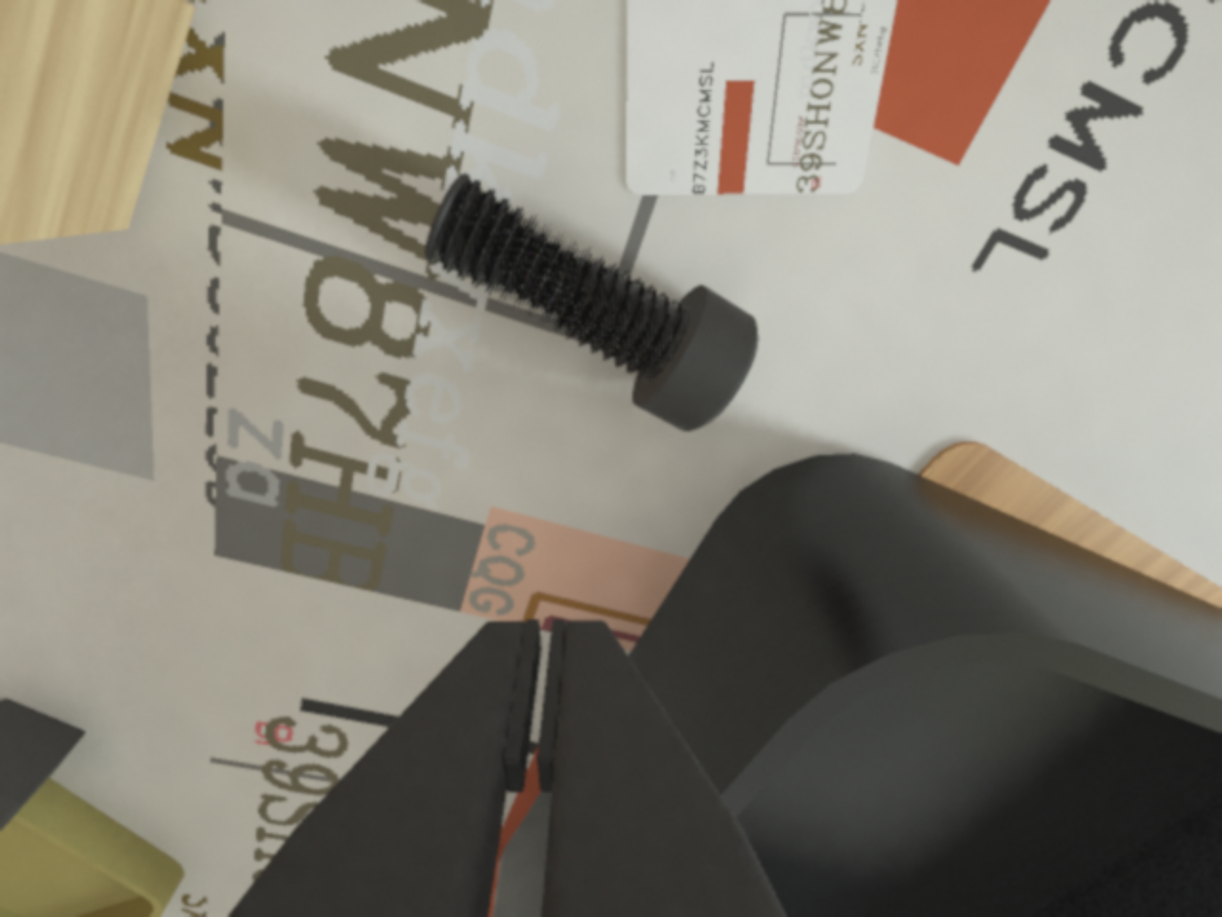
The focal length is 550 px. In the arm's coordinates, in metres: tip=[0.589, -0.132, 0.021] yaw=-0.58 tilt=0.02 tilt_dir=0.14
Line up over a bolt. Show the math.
Bolt: pixel (606, 308)
Where the gripper would land: (564, 450)
Gap right in the picture: about 0.011 m
Gap up in the picture: about 0.045 m
Picture right, in the arm's axes = (cos(yaw), sin(yaw)) = (cos(-0.58), sin(-0.58)) = (0.836, -0.548)
Picture up, in the arm's axes = (-sin(yaw), cos(yaw)) = (0.548, 0.836)
Move = gap right * picture right + gap up * picture up = 0.011 * (0.836, -0.548) + 0.045 * (0.548, 0.836) = (0.034, 0.032) m
New position = tip + move = (0.589, -0.132) + (0.034, 0.032) = (0.623, -0.100) m
Length of the move = sqrt(0.034^2 + 0.032^2) = 0.047 m
Already lined up (within 0.02 m)? 0.047 >= 0.02, so no
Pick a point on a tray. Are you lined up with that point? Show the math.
Tray: pixel (71, 881)
Where the gripper would land: (564, 450)
Gap right in the picture: about -0.227 m
Gap up in the picture: about -0.208 m
Picture right, in the arm's axes = (cos(yaw), sin(yaw)) = (cos(-0.58), sin(-0.58)) = (0.836, -0.548)
Picture up, in the arm's axes = (-sin(yaw), cos(yaw)) = (0.548, 0.836)
Move = gap right * picture right + gap up * picture up = -0.227 * (0.836, -0.548) + (-0.208) * (0.548, 0.836) = (-0.304, -0.049) m
New position = tip + move = (0.589, -0.132) + (-0.304, -0.049) = (0.285, -0.181) m
Length of the move = sqrt((-0.304)^2 + (-0.049)^2) = 0.308 m
Lined up (within 0.02 m)? 0.308 >= 0.02, so no
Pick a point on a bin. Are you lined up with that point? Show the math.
Bin: pixel (948, 744)
Where the gripper would land: (564, 450)
Gap right in the picture: about 0.145 m
Gap up in the picture: about -0.128 m
Picture right, in the arm's axes = (cos(yaw), sin(yaw)) = (cos(-0.58), sin(-0.58)) = (0.836, -0.548)
Picture up, in the arm's axes = (-sin(yaw), cos(yaw)) = (0.548, 0.836)
Move = gap right * picture right + gap up * picture up = 0.145 * (0.836, -0.548) + (-0.128) * (0.548, 0.836) = (0.051, -0.186) m
New position = tip + move = (0.589, -0.132) + (0.051, -0.186) = (0.640, -0.318) m
Length of the move = sqrt(0.051^2 + (-0.186)^2) = 0.193 m
Lined up (within 0.02 m)? 0.193 >= 0.02, so no
